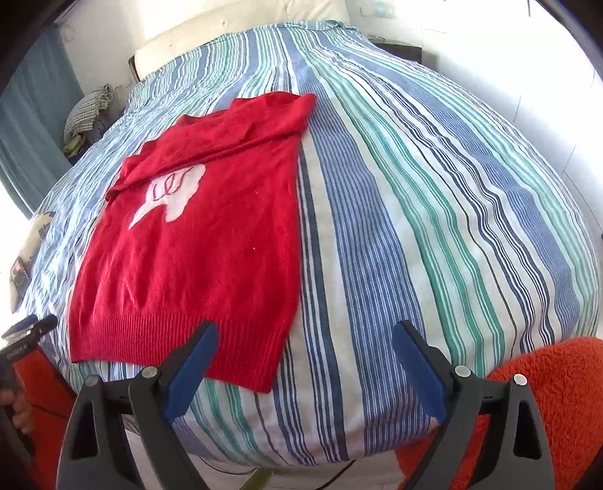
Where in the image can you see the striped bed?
(433, 225)

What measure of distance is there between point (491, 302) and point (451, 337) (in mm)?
49

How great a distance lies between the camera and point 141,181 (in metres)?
0.300

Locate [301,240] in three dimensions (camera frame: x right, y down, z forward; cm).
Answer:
(-1.0, -2.8, 20.6)

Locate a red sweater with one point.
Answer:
[196,241]

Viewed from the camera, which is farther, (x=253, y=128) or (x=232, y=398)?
(x=253, y=128)

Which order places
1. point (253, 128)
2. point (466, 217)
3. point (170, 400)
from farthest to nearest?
1. point (253, 128)
2. point (466, 217)
3. point (170, 400)

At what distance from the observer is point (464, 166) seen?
233mm

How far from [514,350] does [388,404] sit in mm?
115

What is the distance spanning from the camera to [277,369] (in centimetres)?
15.7

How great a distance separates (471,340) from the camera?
14.4cm

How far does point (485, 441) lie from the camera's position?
0.179ft

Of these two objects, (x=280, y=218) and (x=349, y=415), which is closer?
(x=349, y=415)

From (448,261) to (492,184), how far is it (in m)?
0.141

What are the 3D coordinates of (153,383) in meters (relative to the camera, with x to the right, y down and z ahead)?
(-0.055, 0.038, 0.063)

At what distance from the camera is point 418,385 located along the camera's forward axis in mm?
83

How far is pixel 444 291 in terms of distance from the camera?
6.55 inches

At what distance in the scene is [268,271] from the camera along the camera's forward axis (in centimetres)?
19.4

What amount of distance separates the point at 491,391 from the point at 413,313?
0.100m
